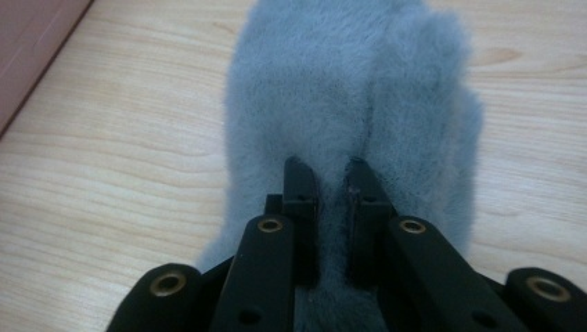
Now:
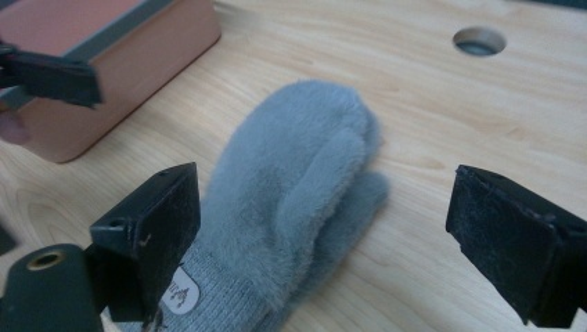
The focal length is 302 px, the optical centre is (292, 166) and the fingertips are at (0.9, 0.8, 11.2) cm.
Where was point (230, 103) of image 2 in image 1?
[172, 58]
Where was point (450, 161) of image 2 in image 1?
[524, 43]
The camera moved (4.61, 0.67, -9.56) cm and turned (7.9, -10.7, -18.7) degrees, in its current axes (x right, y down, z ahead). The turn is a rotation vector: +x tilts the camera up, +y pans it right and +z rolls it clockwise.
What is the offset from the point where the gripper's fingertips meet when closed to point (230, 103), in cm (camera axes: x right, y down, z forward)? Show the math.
In image 1: (172, 58)
Lens distortion: small
Corrected for the turn = (172, 58) rotated by (-7.9, 10.7, 18.7) degrees = (267, 85)
Shift in x = 267 − 230 = 37 px
Pixels from centre = 267 − 292 = -25 px
Depth = (focal length × move right − pixels from centre × move ahead) / shift = (302 × 4.61 − (-25) × (-9.56)) / 37 = (1392.22 − 239) / 37 = 1153.22 / 37 = 31.2 cm
Right of the camera = (x − centre x) × depth / focal length = (230 − 292) × 31.2 / 302 = -6.4 cm
Down from the camera = (y − centre y) × depth / focal length = (103 − 166) × 31.2 / 302 = -6.5 cm
From the fingertips = (right, down, depth) − fingertips = (-6.4, -6.5, 31.2) − (0.9, 0.8, 11.2) = (-7.3, -7.3, 20.0) cm
Between the fingers? no
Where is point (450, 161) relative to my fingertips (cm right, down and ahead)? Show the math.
In image 1: (524, 43)
Lens distortion: small
Corrected for the turn = (524, 43) rotated by (-7.9, 10.7, 18.7) degrees = (647, 172)
Shift in x = 647 − 450 = 197 px
Pixels from centre = 647 − 292 = 355 px
Depth = (focal length × move right − pixels from centre × move ahead) / shift = (302 × 4.61 − 355 × (-9.56)) / 197 = (1392.22 − (-3393.8)) / 197 = 4786.02 / 197 = 24.3 cm
Right of the camera ≈ 12.9 cm
Down from the camera ≈ -0.5 cm
From the fingertips = (right, down, depth) − fingertips = (12.9, -0.5, 24.3) − (0.9, 0.8, 11.2) = (12.0, -1.3, 13.1) cm
Between the fingers? no
